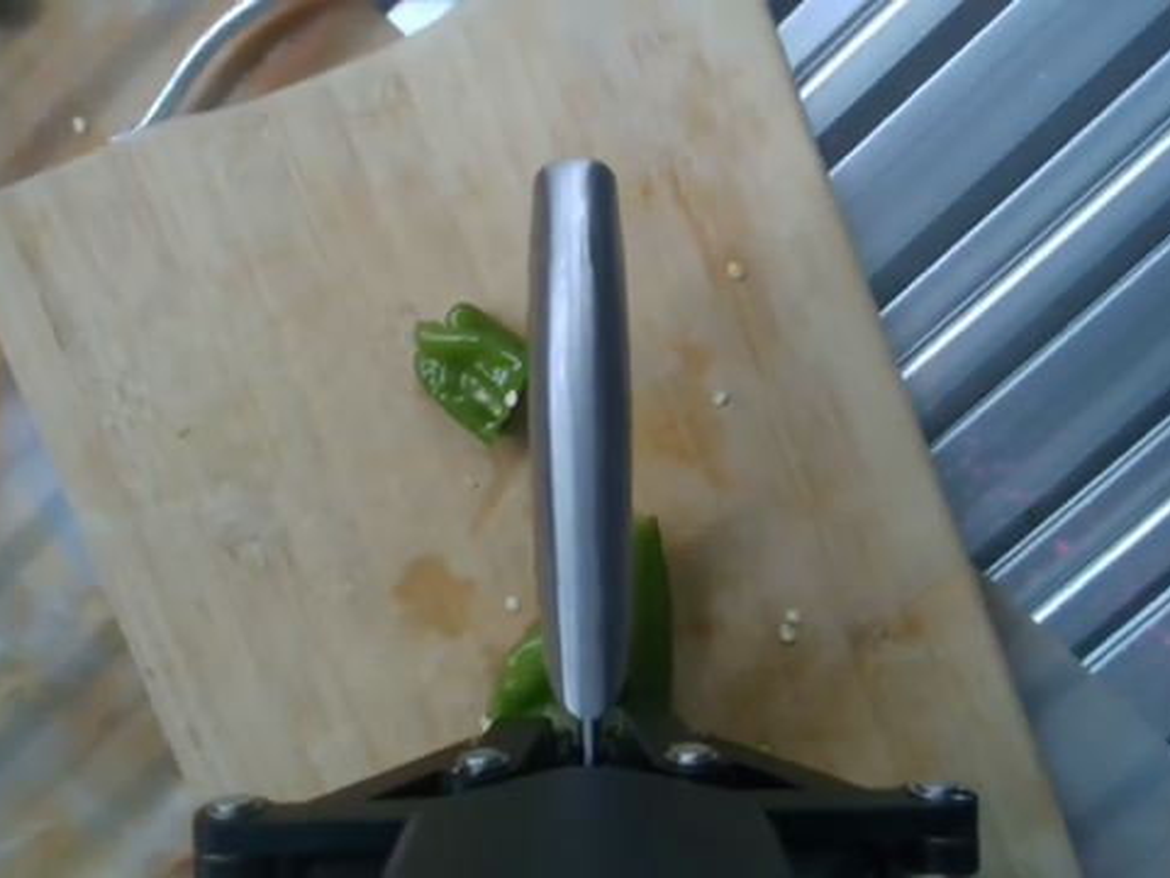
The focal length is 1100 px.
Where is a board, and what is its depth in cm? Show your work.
Pixel: (213, 269)
Endpoints: (142, 669), (902, 390)
Size in pixels = sqrt((902 - 142)^2 + (669 - 390)^2) = 810 px
True size: about 23.4 cm
Depth = focal length * true size / size in pixels = 1100 * 23.4 / 810 = 31.8 cm
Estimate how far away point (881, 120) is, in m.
0.315
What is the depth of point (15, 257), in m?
0.318
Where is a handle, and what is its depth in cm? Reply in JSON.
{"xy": [581, 398], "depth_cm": 15.5}
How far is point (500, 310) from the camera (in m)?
0.309
